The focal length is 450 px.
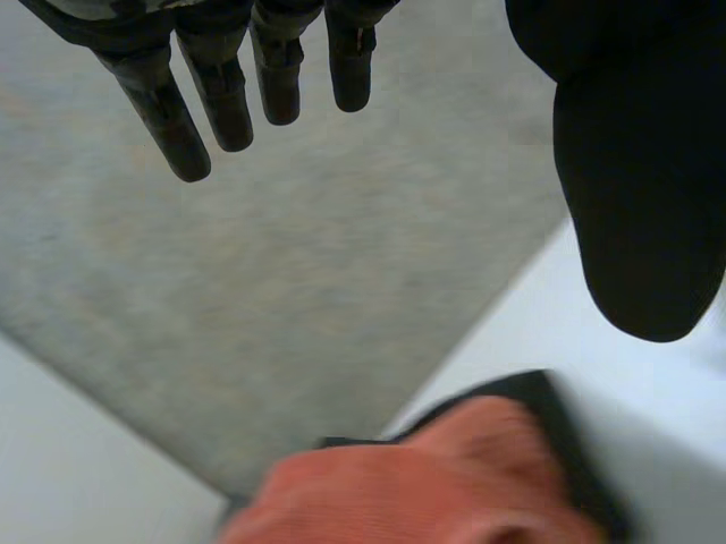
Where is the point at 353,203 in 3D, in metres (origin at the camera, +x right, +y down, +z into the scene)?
(-0.013, -0.088, 0.542)

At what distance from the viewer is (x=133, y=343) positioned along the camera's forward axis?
54.1 cm

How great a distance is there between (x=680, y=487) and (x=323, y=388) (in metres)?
0.406

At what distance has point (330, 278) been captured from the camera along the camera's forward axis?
0.549 m

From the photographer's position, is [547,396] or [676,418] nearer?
[676,418]

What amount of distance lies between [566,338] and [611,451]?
0.133 metres

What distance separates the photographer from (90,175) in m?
0.517

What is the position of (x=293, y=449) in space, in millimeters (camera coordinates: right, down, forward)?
(-91, 222, 568)

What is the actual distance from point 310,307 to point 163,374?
199 millimetres

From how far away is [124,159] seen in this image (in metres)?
0.518

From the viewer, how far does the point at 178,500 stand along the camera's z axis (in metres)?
0.501

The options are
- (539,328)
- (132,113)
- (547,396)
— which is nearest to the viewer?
(547,396)

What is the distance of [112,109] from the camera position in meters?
0.511

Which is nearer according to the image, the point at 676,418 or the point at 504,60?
the point at 676,418

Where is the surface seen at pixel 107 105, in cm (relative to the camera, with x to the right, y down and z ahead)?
(-29.7, -19.7, 51.0)

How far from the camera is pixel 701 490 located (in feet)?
0.676

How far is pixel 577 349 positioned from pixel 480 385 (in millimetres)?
85

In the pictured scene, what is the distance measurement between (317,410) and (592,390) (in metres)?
0.350

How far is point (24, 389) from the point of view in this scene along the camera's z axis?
1.607 ft

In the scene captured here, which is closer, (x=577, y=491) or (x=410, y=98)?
(x=577, y=491)

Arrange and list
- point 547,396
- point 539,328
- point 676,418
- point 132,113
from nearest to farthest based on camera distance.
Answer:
1. point 676,418
2. point 547,396
3. point 539,328
4. point 132,113

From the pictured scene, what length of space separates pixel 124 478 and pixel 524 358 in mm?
439

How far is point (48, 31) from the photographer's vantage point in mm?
499
